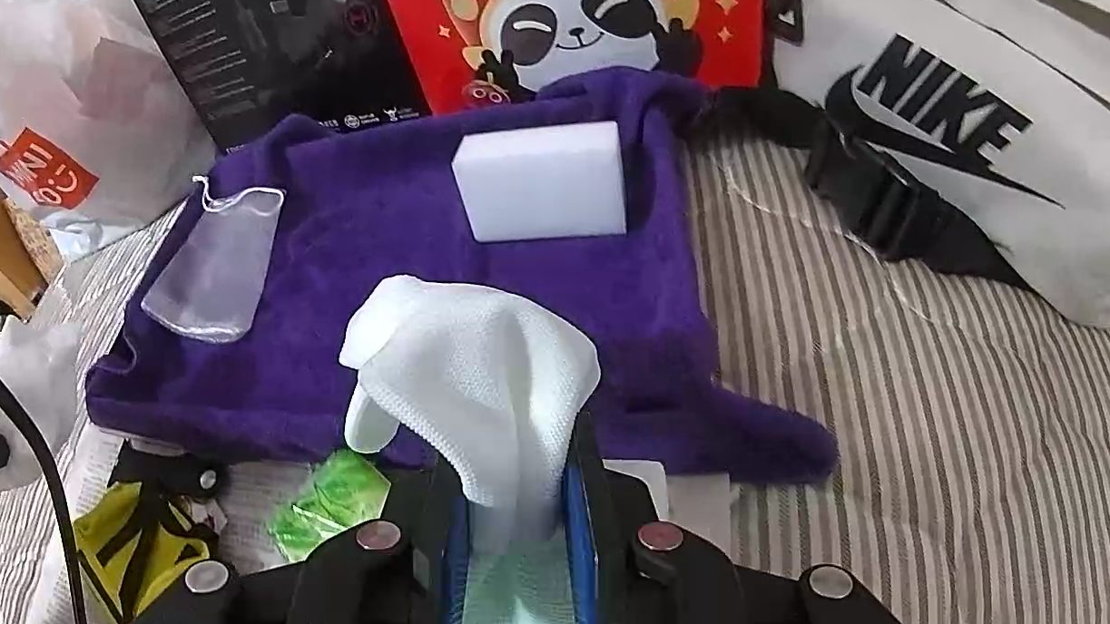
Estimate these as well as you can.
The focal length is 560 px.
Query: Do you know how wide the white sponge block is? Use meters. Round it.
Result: 0.06 m
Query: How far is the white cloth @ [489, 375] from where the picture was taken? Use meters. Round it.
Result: 0.10 m
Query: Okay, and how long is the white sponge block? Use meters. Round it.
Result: 0.08 m
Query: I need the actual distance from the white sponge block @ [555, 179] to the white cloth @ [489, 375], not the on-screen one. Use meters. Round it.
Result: 0.18 m
